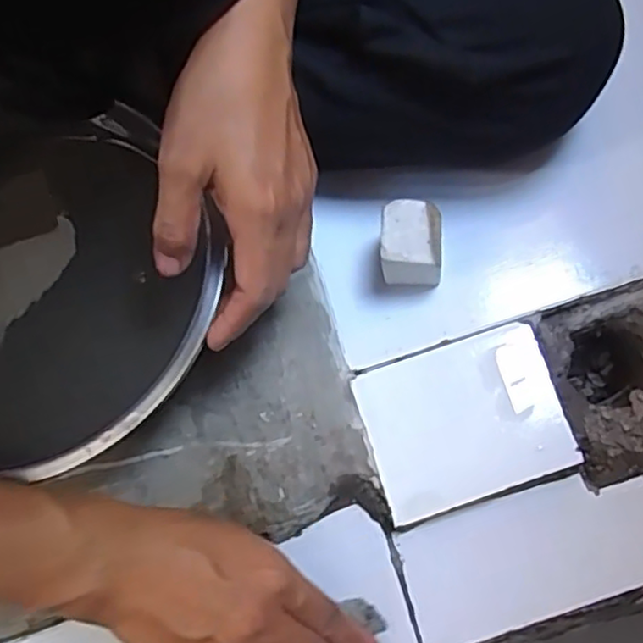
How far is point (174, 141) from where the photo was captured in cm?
30.8

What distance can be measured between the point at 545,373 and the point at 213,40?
0.863 ft

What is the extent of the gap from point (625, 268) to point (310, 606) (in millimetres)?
272

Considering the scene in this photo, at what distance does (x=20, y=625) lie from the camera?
42.0cm

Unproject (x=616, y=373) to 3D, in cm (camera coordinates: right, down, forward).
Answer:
(23.3, 4.1, 51.2)

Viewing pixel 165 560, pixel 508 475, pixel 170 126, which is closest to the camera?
pixel 170 126

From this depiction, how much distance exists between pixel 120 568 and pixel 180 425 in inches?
4.28

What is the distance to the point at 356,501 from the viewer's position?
41.9 cm

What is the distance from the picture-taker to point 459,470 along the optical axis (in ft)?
1.319

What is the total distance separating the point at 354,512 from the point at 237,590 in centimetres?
10.2

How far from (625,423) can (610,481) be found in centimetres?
4.7

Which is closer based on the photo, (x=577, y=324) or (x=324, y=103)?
(x=324, y=103)

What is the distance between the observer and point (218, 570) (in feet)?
1.135

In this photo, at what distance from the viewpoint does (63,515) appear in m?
0.330

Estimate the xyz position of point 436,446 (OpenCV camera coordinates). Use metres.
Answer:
(0.071, 0.076, 0.407)

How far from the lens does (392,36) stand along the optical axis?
32.7cm

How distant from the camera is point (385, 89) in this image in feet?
1.131

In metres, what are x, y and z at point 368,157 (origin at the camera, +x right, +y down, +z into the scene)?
(0.028, -0.098, 0.392)

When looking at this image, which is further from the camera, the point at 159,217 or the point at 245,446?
the point at 245,446

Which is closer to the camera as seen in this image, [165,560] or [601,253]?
[165,560]

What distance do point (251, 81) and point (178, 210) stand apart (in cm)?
6.8

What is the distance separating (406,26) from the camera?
1.063 ft

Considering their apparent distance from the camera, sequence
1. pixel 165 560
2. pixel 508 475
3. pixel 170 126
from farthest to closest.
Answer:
pixel 508 475 → pixel 165 560 → pixel 170 126
